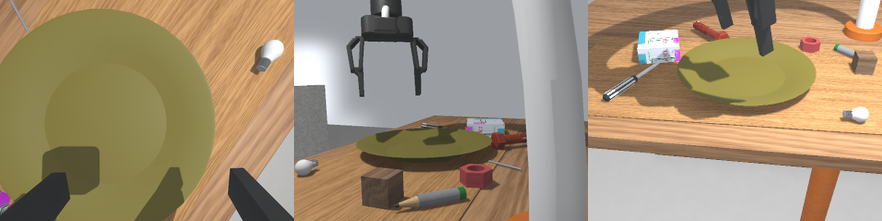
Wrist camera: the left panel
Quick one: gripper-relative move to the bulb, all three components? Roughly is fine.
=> Right: 13 cm; up: 9 cm; forward: 12 cm.
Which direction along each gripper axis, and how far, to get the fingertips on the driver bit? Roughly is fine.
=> Left: 17 cm; up: 14 cm; forward: 15 cm.
